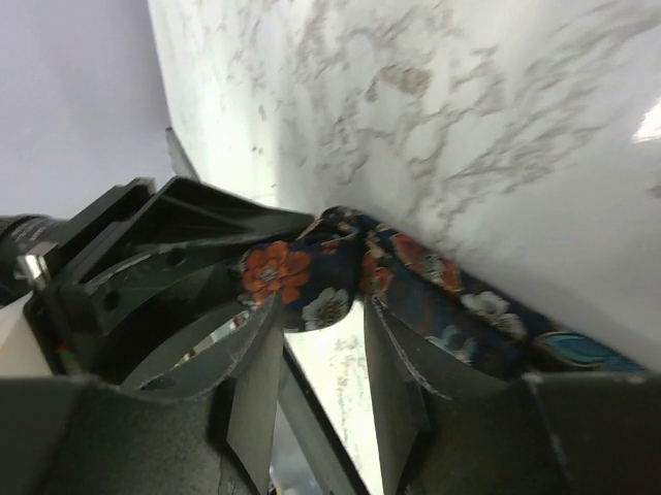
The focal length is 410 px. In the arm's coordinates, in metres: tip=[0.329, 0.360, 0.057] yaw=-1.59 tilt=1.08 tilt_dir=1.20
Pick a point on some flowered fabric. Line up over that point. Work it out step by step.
Flowered fabric: at (349, 257)
Going straight down, the gripper lands at: (401, 275)
Error right in the picture ≈ -0.026 m
Error up in the picture ≈ -0.002 m
Picture right, in the arm's axes = (cos(yaw), sin(yaw)) = (cos(-1.59), sin(-1.59)) = (-0.019, -1.000)
Picture up, in the arm's axes = (-sin(yaw), cos(yaw)) = (1.000, -0.019)
Move = error right * picture right + error up * picture up = -0.026 * (-0.019, -1.000) + (-0.002) * (1.000, -0.019) = (-0.002, 0.026) m
Goal = tip + move = (0.329, 0.360) + (-0.002, 0.026) = (0.327, 0.386) m
Distance to move = sqrt((-0.002)^2 + 0.026^2) = 0.026 m
Already lined up (within 0.02 m)? 0.026 >= 0.02, so no
